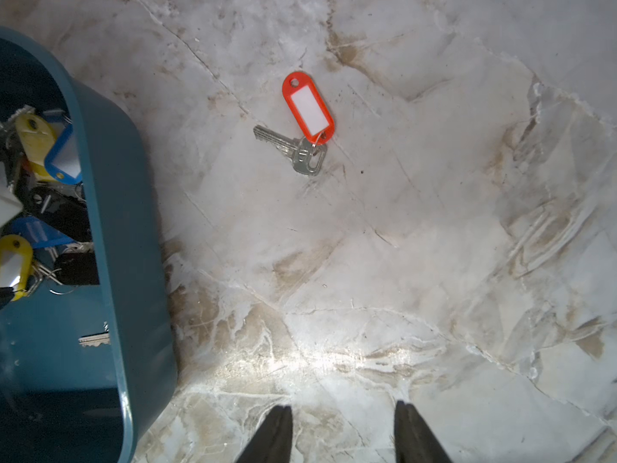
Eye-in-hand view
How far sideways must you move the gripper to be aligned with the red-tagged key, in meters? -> Left by 0.033 m.
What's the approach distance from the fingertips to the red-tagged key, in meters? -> Roughly 0.162 m.
